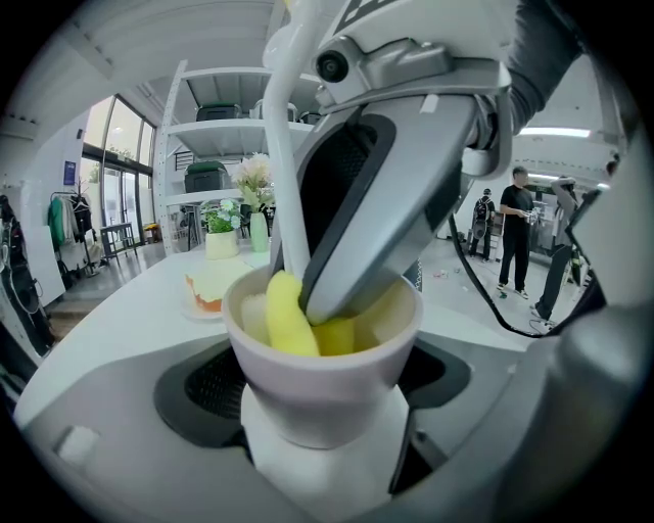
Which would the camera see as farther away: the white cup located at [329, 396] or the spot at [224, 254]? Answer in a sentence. Seen from the camera, of the white cup located at [329, 396] and the spot at [224, 254] the further one is the spot at [224, 254].
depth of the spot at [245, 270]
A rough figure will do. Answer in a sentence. The camera's distance to the spot at [245, 270] comes out to 24 centimeters.
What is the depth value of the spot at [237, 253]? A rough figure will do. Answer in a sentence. From the lens, the spot at [237, 253] is about 45 centimeters away.
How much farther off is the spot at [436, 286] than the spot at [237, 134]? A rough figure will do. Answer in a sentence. Depth-wise, the spot at [436, 286] exceeds the spot at [237, 134] by 92 centimeters.
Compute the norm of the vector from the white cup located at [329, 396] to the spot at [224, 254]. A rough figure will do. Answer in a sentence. The Euclidean distance from the white cup located at [329, 396] to the spot at [224, 254] measures 48 centimeters.
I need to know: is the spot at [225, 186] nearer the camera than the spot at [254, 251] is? no
